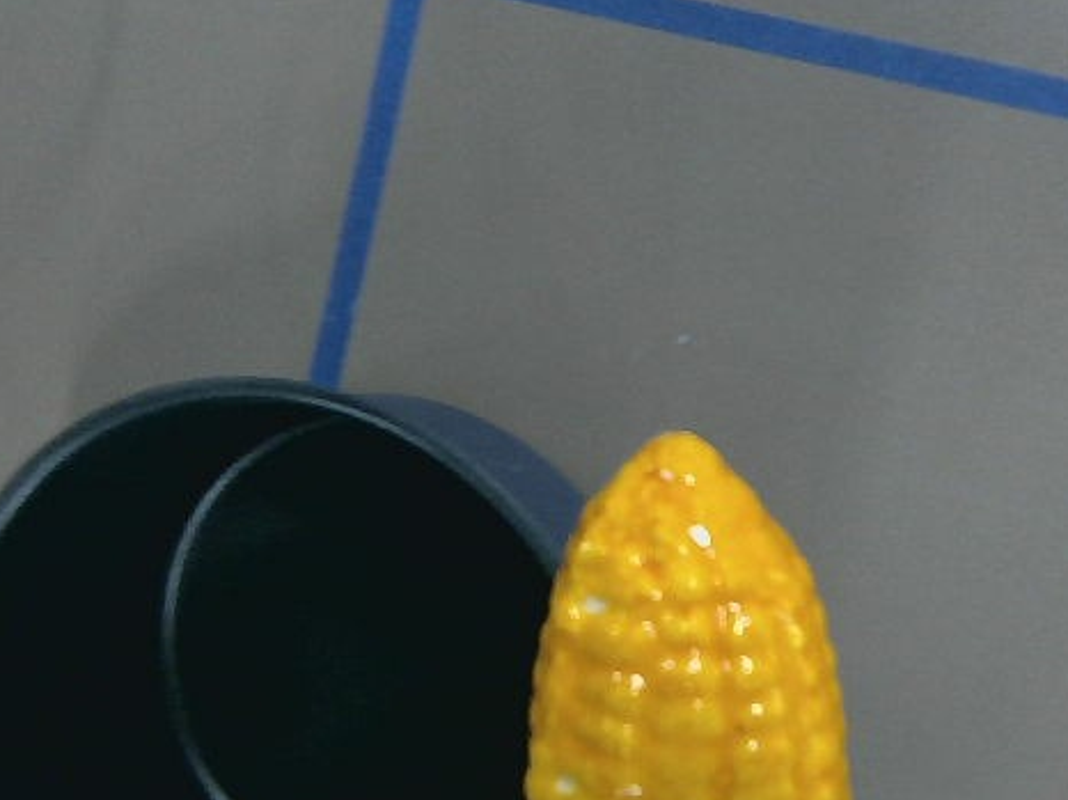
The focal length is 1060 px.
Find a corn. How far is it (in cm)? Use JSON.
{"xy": [690, 780], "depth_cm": 12.2}
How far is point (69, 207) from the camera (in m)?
0.34
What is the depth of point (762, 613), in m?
0.13
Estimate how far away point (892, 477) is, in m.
0.30
